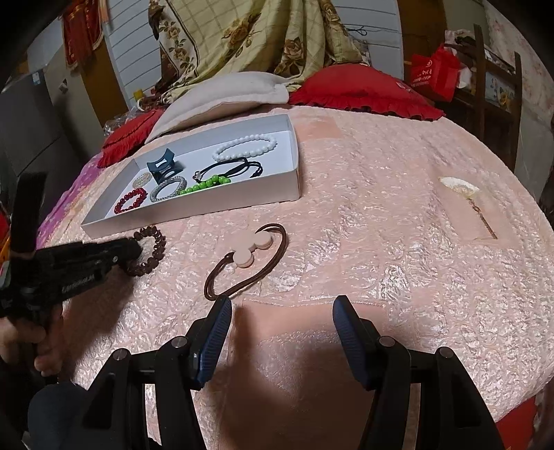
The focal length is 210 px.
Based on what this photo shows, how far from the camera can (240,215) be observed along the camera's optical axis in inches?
8.19

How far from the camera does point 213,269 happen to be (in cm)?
16.7

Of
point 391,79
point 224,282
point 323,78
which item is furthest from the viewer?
point 323,78

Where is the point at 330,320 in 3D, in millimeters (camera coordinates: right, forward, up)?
(33, 127, -47)

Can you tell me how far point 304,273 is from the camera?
0.501 ft

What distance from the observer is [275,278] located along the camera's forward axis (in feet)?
0.506

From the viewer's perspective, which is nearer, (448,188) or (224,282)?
(224,282)

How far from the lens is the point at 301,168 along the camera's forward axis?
24.3cm

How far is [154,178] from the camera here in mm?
317

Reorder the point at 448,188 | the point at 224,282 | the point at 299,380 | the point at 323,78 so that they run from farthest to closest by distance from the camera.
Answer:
1. the point at 323,78
2. the point at 448,188
3. the point at 224,282
4. the point at 299,380

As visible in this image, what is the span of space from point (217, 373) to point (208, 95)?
58.2 centimetres

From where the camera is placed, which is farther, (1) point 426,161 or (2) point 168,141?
(2) point 168,141

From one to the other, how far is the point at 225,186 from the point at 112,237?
0.198 meters

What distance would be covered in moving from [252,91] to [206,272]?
17.77 inches

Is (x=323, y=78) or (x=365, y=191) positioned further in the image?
(x=323, y=78)

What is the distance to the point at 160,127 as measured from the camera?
47.4 cm

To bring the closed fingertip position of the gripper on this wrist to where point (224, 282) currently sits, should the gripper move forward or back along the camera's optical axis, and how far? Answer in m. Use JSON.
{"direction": "forward", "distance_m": 0.031}

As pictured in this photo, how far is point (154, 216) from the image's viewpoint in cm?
21.6

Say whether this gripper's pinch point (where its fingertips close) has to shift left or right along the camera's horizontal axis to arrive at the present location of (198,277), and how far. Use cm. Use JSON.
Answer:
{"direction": "left", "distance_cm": 6.8}

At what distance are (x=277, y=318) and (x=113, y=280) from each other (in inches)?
7.40

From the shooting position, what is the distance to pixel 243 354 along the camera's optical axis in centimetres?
12.2

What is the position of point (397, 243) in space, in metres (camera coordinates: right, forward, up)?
(0.095, 0.153, 0.002)

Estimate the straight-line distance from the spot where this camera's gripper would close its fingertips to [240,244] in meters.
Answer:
0.069

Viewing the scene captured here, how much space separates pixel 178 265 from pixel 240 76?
0.545 meters

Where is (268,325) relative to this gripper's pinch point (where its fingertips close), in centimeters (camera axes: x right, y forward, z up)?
(-0.8, 0.3, -1.6)

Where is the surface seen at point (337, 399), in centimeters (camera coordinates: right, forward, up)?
(3.3, 9.4, -8.6)
